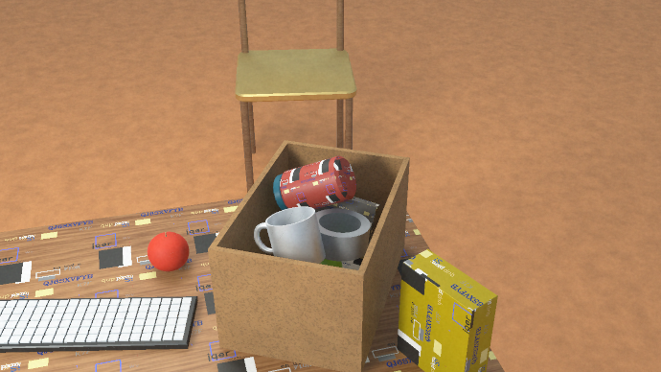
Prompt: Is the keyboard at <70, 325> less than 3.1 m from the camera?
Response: Yes

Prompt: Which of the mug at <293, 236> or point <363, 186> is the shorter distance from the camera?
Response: The mug at <293, 236>

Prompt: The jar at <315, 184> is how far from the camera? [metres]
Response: 1.36 m

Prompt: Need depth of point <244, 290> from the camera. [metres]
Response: 1.24 m

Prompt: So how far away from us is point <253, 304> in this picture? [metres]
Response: 1.26 m

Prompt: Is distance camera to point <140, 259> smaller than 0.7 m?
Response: No

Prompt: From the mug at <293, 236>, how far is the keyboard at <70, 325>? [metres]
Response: 0.47 m

